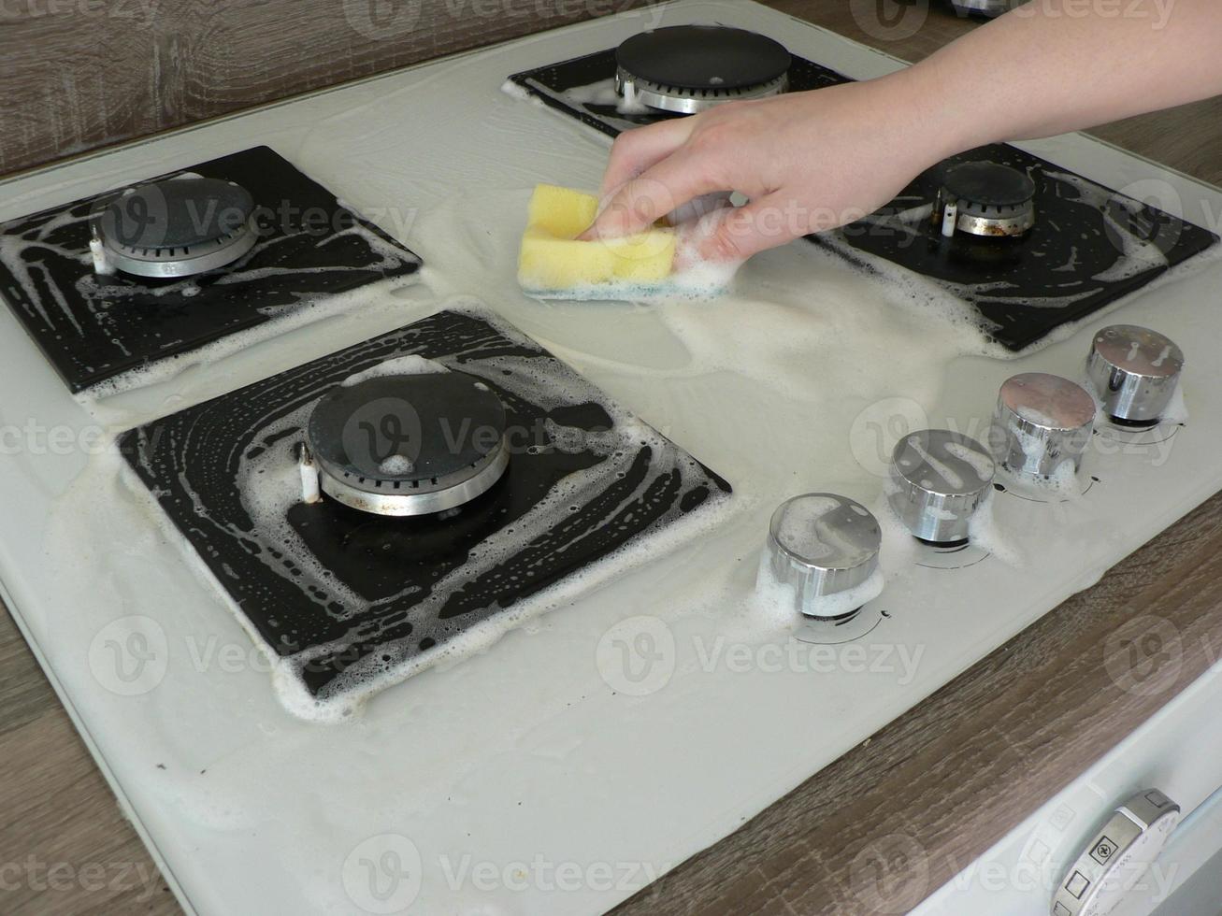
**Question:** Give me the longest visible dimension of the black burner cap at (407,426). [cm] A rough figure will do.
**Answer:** About 7 cm.

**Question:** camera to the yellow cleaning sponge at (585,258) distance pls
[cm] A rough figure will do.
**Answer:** Somewhere near 78 cm.

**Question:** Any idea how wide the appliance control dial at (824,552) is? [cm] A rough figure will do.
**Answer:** Looks like 5 cm.

